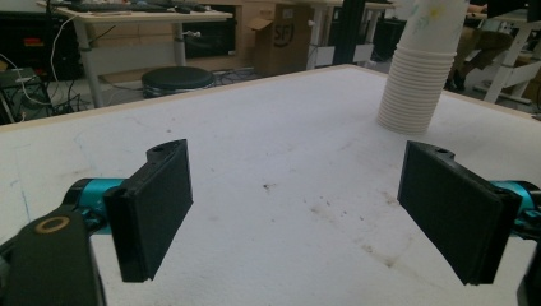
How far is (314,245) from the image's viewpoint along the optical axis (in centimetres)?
20.5

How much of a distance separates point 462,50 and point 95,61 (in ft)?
9.965

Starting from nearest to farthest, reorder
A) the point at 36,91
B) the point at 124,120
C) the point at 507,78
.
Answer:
the point at 124,120 < the point at 36,91 < the point at 507,78

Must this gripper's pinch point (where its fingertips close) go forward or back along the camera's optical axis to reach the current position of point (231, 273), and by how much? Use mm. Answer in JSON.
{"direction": "forward", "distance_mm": 66}

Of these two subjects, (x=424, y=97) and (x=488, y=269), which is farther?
(x=424, y=97)

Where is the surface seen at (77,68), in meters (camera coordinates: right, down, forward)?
(-1.465, -0.644, 2.080)

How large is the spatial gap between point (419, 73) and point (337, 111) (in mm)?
128

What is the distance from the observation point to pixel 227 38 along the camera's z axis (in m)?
2.766

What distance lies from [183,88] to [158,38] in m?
1.137

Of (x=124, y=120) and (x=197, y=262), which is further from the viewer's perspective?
(x=124, y=120)

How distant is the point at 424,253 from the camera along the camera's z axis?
0.678 feet

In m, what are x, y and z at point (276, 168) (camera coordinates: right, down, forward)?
(0.006, 0.016, 0.287)

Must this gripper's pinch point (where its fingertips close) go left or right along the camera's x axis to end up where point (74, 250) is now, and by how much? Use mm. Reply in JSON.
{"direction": "left", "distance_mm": 47}

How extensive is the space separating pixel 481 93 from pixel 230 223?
331.8 centimetres

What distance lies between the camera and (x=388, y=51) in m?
3.414

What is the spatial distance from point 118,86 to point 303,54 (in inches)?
65.69

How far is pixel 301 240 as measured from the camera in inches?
8.21

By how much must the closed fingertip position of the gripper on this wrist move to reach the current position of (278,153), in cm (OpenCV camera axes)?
(0.0, -0.7, 20.1)

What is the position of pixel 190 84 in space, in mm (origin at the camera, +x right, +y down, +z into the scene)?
(-330, -282, 1142)

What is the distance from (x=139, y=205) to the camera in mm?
67

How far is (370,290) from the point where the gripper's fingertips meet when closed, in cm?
11.6

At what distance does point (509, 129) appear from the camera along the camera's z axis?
0.439 meters

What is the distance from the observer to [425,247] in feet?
0.691

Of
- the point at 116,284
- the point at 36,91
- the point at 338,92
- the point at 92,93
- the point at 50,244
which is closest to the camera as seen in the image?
the point at 50,244

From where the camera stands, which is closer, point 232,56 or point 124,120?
point 124,120

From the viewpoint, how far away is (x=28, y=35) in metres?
1.937

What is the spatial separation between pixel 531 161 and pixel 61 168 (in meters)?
0.535
